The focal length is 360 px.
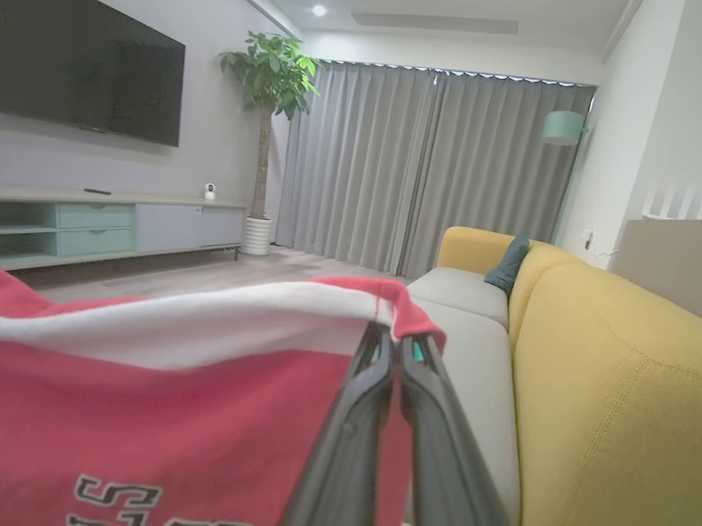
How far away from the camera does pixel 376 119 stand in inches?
152.91

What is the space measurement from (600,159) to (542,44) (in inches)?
63.23

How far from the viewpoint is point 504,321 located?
1599mm

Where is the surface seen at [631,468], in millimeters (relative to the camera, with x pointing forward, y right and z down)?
(395, 357, 263)

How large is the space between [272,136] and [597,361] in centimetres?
393.4

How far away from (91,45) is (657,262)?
2.983 metres

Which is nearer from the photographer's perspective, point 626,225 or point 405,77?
point 626,225

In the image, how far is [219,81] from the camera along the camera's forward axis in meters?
3.212

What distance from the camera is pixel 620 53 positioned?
2407 millimetres

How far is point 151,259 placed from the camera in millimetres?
2947

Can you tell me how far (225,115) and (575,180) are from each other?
3.087 m

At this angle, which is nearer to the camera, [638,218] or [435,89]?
[638,218]

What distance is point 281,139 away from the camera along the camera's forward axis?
4.128 meters

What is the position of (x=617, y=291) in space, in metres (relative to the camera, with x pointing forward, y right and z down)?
(0.760, 0.616, 0.064)

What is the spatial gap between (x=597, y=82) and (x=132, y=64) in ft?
11.802

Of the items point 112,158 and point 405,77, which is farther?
point 405,77

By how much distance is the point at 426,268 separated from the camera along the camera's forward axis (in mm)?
3812

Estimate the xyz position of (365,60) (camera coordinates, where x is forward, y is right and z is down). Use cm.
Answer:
(383.1, 16.4, -206.7)

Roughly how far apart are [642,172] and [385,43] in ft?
10.063

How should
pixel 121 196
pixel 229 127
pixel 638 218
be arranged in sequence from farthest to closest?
pixel 229 127 > pixel 121 196 > pixel 638 218

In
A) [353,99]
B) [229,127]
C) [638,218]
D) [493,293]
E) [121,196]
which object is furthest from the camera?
[353,99]

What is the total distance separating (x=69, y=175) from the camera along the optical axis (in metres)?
2.342

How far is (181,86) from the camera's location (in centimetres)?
281.5
